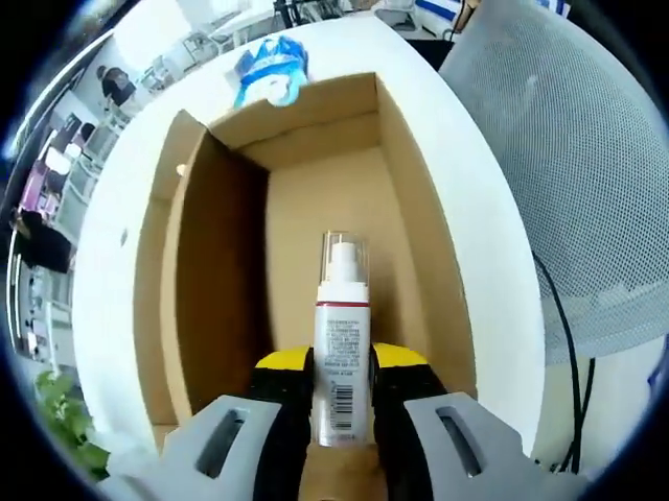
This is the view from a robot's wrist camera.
- The open cardboard box at x=413, y=179 from the spot at x=453, y=258, distance? Reply in plain English.
- I get 2.4 inches.
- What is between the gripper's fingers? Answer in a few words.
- a white bottle with a clear cap
- Looking at this photo, what's the depth of the spot at x=482, y=181? Reply in plain English.
- It's about 7.4 inches away.
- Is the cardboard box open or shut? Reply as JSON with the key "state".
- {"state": "open"}
- What's farther from the viewpoint: the open cardboard box at x=413, y=179 or the blue packet at x=270, y=65? Reply in plain English.
- Probably the blue packet.
- Compute the norm of the vector from the white table at x=491, y=271 to the blue packet at x=270, y=65. Reply in plain English.
- Just about 16.3 inches.
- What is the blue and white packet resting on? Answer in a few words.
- the white table
